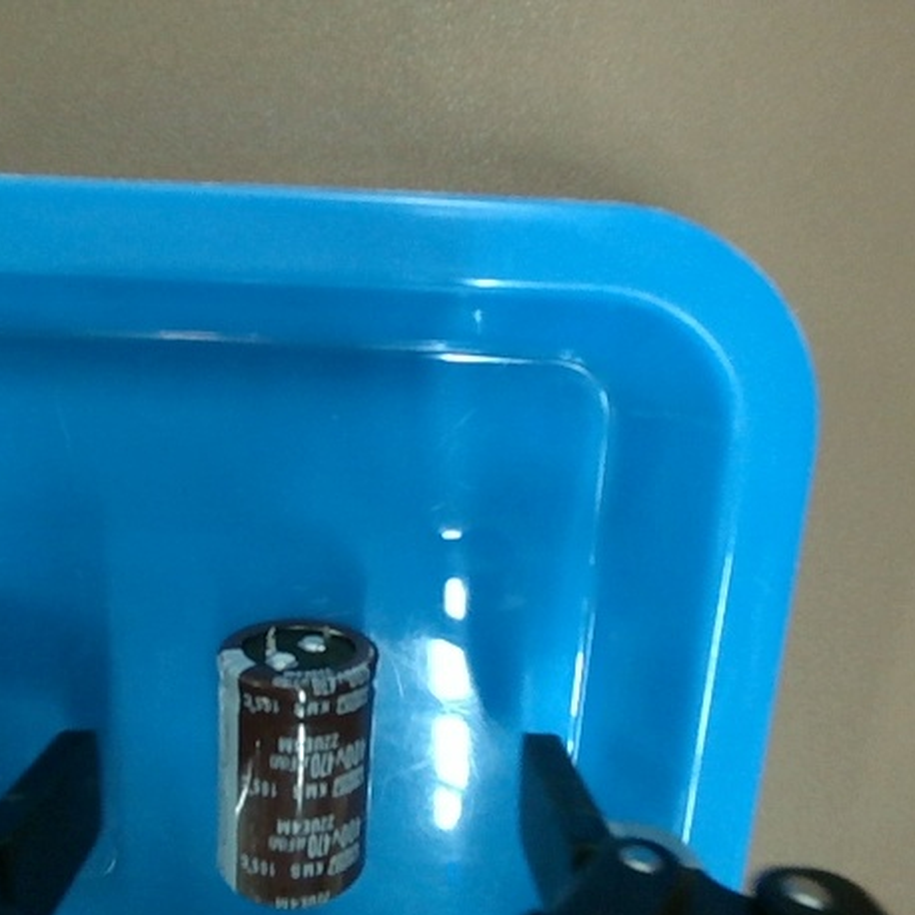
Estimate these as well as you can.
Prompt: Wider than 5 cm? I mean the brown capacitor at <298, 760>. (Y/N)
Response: N

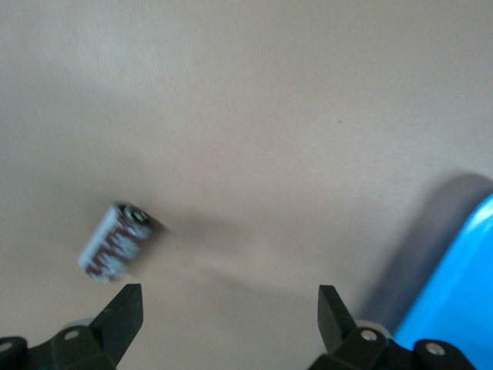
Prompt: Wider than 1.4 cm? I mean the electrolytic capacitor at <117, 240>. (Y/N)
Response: Y

